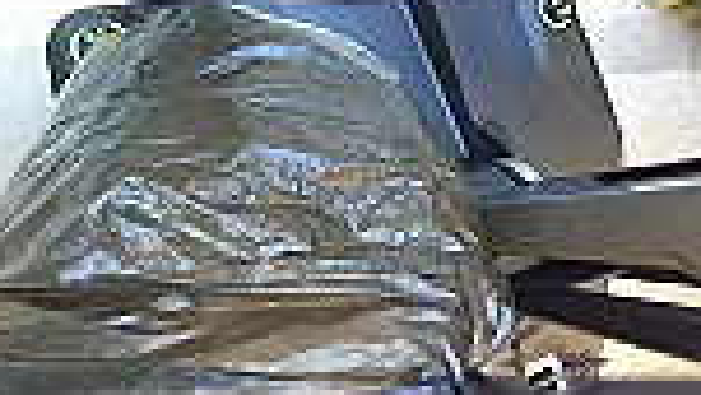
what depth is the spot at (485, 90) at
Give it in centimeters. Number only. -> 51.7
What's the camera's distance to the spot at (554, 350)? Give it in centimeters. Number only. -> 49.9
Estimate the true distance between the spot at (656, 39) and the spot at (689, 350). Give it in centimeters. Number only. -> 118.1
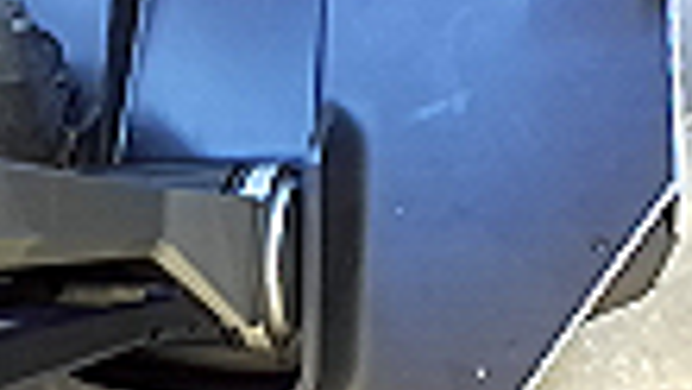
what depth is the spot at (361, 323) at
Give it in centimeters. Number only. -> 38.5
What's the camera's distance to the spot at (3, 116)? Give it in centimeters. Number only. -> 35.8
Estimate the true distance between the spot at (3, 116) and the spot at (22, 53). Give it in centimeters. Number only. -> 5.3
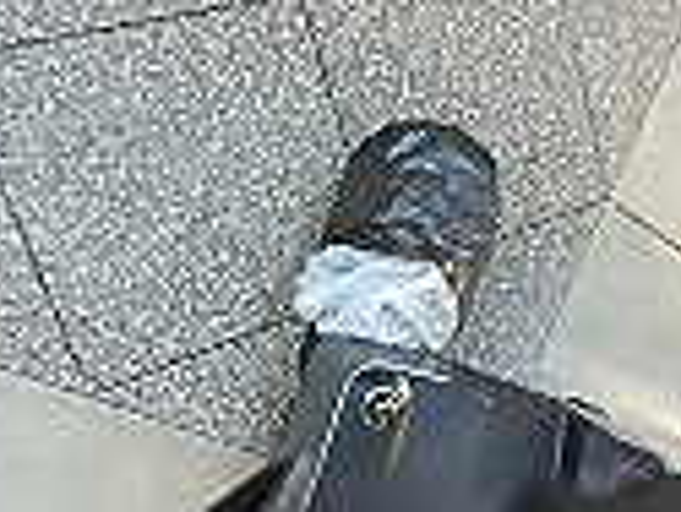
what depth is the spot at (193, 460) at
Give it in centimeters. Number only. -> 90.1
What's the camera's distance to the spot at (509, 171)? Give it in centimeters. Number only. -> 105.3
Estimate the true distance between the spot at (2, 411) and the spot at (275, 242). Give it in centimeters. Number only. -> 50.4
